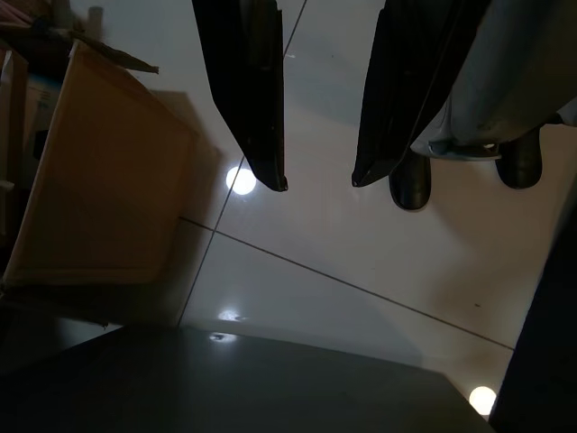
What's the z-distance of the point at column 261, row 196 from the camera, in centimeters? I'd say 63.5 centimeters.
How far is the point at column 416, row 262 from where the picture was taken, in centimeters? About 60.4 centimeters.
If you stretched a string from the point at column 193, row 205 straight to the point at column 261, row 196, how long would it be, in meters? Around 0.125 meters, point to point.
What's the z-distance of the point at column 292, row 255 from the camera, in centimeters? About 62.6 centimeters from the camera.
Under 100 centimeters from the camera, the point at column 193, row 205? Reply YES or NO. YES
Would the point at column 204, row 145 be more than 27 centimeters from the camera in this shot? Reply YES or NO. YES
